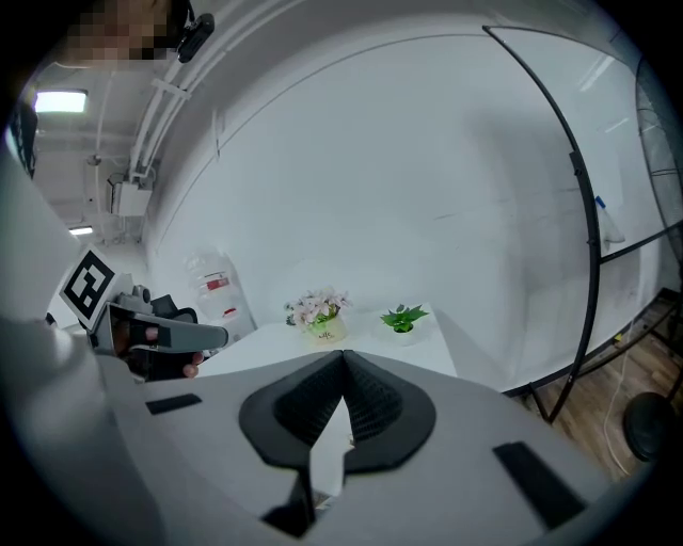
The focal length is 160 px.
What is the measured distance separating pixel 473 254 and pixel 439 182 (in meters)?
0.318

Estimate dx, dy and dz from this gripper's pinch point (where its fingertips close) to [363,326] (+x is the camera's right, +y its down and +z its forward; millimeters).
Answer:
(82, 151, 458)

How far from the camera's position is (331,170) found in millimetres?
688

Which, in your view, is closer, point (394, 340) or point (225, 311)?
point (394, 340)

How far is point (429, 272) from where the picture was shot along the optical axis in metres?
0.612

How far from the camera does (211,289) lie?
0.882 m

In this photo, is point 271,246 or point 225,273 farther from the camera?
point 225,273

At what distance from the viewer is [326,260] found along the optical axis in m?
0.768

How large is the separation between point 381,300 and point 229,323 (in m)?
0.960

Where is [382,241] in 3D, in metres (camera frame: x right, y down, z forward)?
(0.168, -0.124, 0.662)

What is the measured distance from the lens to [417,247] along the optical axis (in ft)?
2.018

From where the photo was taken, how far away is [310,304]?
0.450 metres

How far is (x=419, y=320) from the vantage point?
47.7 cm

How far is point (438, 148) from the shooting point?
0.515m

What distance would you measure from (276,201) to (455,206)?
34.20 inches

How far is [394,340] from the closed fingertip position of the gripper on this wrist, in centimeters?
37.5

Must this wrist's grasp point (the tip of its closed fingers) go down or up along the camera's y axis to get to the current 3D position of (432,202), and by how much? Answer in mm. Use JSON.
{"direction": "up", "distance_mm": 329}

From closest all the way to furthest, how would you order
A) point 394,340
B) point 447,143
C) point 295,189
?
point 394,340 < point 447,143 < point 295,189

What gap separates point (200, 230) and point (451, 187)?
1852 mm

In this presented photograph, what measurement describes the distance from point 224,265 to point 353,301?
955 millimetres

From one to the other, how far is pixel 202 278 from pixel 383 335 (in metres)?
1.132

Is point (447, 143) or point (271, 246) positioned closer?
point (447, 143)

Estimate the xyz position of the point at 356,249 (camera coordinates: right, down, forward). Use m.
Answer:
(0.063, -0.098, 0.706)

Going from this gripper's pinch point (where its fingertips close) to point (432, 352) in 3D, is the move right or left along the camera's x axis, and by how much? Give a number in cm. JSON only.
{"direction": "right", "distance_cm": 21.1}

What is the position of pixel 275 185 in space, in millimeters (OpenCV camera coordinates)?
(-376, -484, 804)

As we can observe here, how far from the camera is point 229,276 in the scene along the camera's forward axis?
1.027m

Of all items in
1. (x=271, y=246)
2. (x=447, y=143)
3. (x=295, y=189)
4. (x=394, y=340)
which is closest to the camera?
(x=394, y=340)
